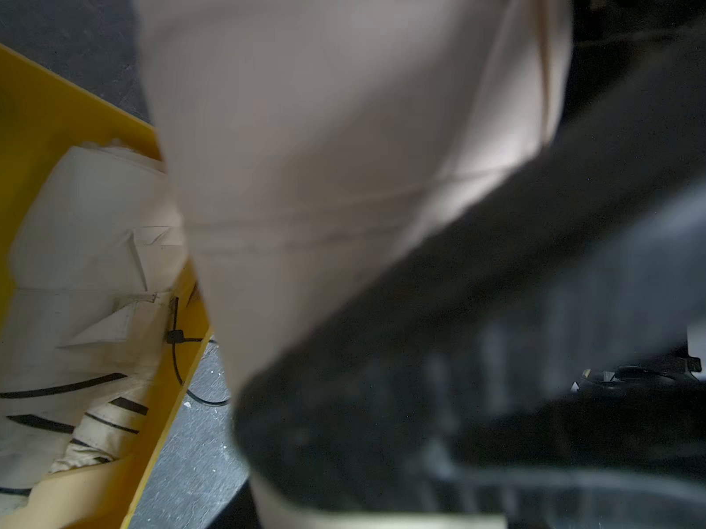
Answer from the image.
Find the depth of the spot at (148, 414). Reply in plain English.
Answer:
The spot at (148, 414) sits about 6.5in away.
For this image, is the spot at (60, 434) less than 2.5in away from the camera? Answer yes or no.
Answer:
no
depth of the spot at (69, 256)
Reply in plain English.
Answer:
Approximately 5.4in.
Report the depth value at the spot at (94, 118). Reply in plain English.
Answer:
The spot at (94, 118) sits about 6.1in away.
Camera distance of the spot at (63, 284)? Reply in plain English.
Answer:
Maybe 5.4in.
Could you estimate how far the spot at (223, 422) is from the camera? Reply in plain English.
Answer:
Somewhere near 10.1in.
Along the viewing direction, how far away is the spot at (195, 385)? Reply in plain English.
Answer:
That's 10.0in.
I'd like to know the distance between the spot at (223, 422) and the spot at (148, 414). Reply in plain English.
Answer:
It comes to 4.1in.
